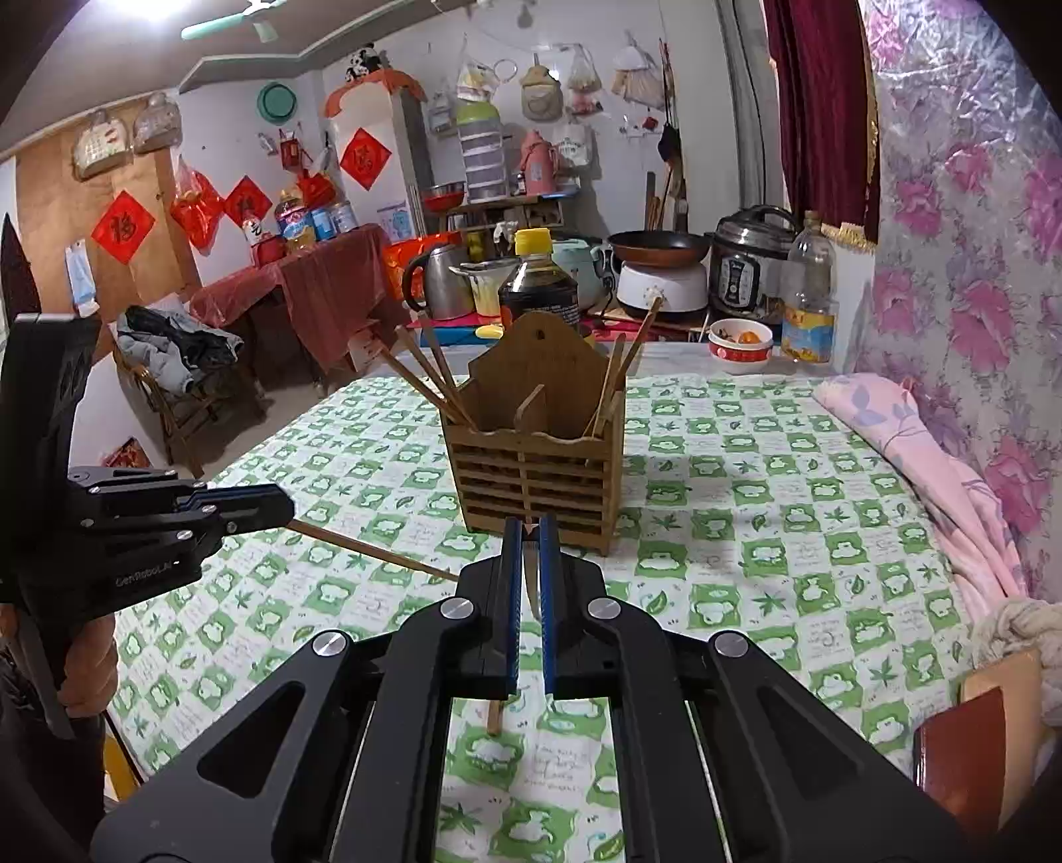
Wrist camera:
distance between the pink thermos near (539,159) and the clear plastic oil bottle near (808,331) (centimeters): 177
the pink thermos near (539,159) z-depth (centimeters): 179
